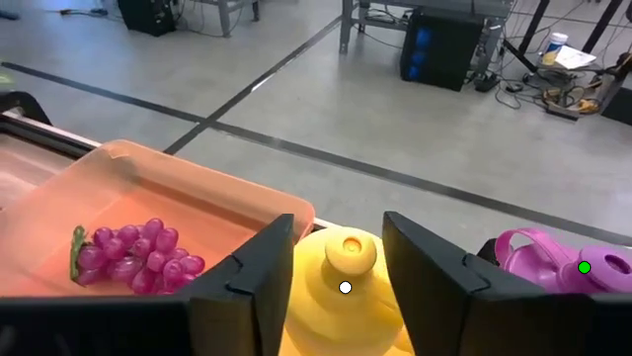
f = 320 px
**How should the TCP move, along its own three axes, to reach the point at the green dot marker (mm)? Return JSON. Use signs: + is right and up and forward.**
{"right_mm": 81, "up_mm": -11, "forward_mm": -6}

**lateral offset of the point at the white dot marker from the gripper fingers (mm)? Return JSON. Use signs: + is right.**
{"right_mm": -1}

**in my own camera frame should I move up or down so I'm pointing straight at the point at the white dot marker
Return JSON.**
{"value": "down"}

